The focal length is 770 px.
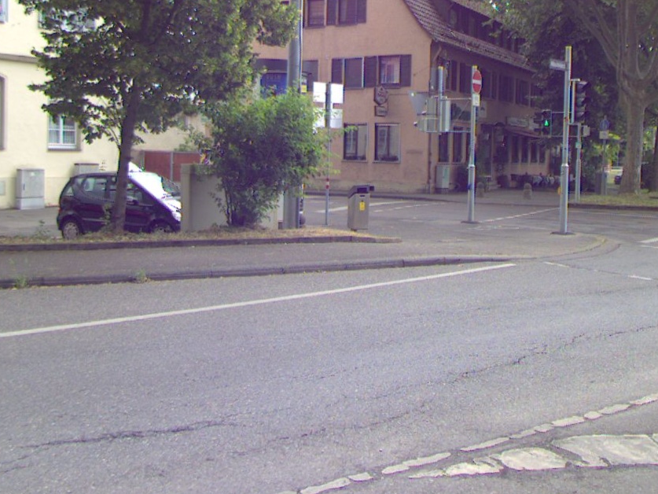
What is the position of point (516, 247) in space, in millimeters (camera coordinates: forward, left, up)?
(13066, -3130, 12)

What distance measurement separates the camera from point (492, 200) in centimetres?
2726

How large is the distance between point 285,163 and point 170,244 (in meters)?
2.70

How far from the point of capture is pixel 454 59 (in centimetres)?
3584

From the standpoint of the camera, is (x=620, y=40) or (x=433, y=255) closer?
(x=433, y=255)

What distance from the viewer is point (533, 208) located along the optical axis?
24961 mm

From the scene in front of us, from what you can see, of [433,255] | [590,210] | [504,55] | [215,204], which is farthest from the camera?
[504,55]

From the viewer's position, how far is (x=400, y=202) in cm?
2634

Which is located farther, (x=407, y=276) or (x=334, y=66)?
(x=334, y=66)

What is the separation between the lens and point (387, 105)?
34.1 m

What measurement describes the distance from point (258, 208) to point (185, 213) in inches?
59.2

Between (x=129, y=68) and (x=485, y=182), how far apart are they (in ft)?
94.0

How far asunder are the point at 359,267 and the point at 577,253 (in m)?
4.55

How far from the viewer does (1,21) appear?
2284 centimetres

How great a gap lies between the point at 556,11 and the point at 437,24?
208 inches

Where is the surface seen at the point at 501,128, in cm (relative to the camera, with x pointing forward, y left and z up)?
(4247, -955, 628)

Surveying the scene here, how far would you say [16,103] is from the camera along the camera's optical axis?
23560mm

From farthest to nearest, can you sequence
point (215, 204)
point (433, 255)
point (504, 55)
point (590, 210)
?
point (504, 55) > point (590, 210) > point (215, 204) > point (433, 255)

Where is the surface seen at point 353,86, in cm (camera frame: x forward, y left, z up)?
(3492, -110, 704)

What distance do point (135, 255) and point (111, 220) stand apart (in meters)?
2.88

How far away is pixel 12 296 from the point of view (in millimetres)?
7898

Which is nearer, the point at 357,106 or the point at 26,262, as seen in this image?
the point at 26,262

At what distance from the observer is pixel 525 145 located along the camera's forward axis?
151 feet
